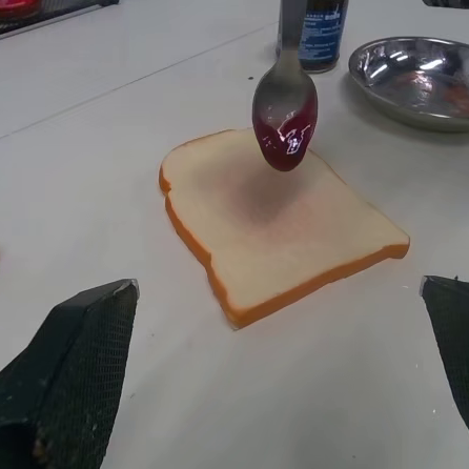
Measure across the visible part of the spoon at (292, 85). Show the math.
Physical size ≈ 2.4 cm
Edges: (258, 85), (313, 85)
Size in pixels = 313 − 258 = 55 px
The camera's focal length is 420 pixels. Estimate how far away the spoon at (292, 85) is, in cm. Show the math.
Depth = focal length × physical size ÷ size in pixels = 420 × 2.4 ÷ 55 = 18.3 cm
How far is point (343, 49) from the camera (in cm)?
40.0
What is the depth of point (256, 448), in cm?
15.6
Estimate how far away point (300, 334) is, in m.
0.19
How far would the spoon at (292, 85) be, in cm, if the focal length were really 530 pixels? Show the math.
Depth = focal length × physical size ÷ size in pixels = 530 × 2.4 ÷ 55 = 23.1 cm
